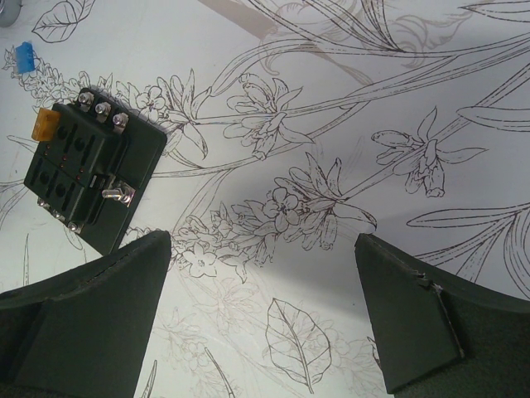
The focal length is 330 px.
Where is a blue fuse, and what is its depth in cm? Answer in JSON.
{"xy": [25, 51], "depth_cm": 22.1}
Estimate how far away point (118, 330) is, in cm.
9.4
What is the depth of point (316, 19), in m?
0.16
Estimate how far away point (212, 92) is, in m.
0.18
